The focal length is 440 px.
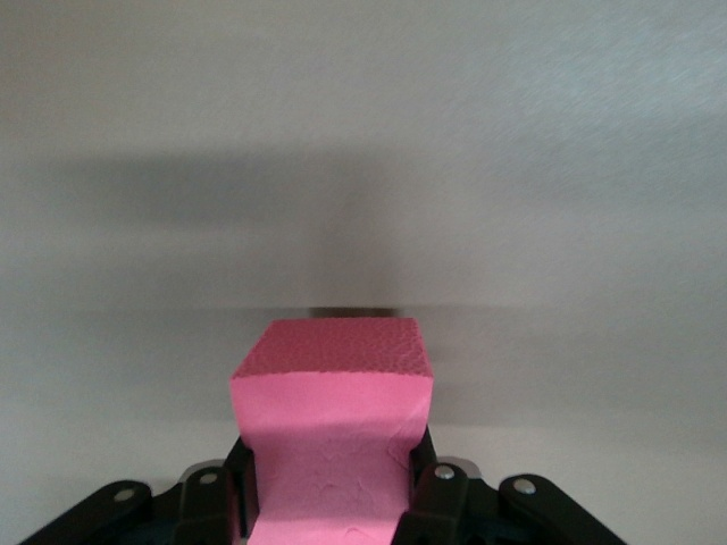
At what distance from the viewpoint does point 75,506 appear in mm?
102

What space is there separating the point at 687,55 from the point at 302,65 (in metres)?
0.141

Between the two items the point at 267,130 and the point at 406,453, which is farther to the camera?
the point at 267,130

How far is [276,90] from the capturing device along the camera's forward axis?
175 millimetres

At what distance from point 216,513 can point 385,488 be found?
2.19 inches

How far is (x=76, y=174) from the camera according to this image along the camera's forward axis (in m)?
0.195

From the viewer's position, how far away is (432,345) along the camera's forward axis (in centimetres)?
20.0

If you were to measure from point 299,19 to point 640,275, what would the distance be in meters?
0.170

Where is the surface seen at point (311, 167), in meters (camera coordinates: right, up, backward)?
(-0.023, 0.044, -0.182)

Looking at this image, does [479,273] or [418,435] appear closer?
[418,435]

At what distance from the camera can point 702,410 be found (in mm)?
195

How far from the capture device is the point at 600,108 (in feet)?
0.537

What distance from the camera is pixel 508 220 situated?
0.590 feet

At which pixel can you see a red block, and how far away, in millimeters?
(333,420), 128 millimeters

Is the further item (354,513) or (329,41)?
(329,41)

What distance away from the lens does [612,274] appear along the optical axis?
181 mm

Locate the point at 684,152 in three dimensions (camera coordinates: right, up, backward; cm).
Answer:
(12.0, 4.6, -16.5)

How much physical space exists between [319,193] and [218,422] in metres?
0.131
